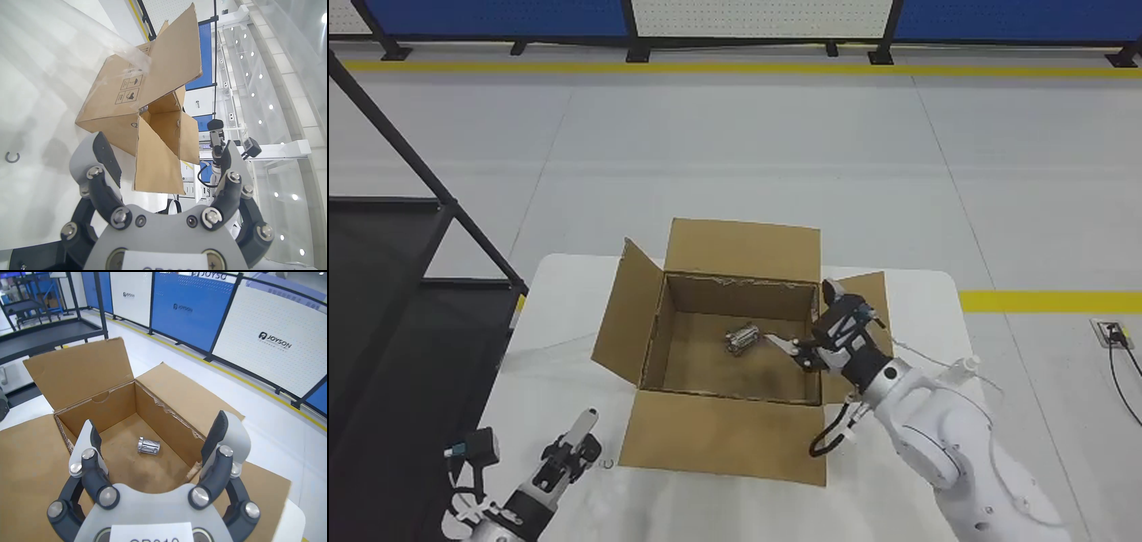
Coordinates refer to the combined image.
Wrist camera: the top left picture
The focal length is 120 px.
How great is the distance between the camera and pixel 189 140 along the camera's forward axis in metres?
0.551

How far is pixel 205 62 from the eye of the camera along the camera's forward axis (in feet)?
8.207

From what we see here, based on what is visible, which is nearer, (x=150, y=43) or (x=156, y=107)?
(x=150, y=43)

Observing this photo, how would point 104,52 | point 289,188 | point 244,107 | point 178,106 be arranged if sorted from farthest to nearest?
point 244,107 → point 289,188 → point 178,106 → point 104,52

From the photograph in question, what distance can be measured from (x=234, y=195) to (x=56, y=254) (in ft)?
1.083

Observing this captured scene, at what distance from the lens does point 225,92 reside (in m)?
6.618

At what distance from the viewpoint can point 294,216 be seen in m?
4.174

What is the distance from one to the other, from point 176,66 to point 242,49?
863.7 centimetres

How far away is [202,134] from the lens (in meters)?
5.477

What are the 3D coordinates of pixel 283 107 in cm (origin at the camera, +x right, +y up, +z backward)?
(499.4, 119.3, -496.3)

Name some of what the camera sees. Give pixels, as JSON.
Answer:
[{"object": "small C-shaped ring", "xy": [13, 157]}]

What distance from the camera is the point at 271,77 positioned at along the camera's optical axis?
204.38 inches

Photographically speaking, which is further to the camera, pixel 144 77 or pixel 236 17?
pixel 236 17

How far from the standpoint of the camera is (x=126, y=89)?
246 mm

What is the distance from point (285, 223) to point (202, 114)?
5678 millimetres

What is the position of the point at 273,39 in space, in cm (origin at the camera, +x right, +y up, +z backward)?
(469.6, 417.8, -483.9)

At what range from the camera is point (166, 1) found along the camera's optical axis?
1.638 m

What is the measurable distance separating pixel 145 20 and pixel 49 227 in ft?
8.658
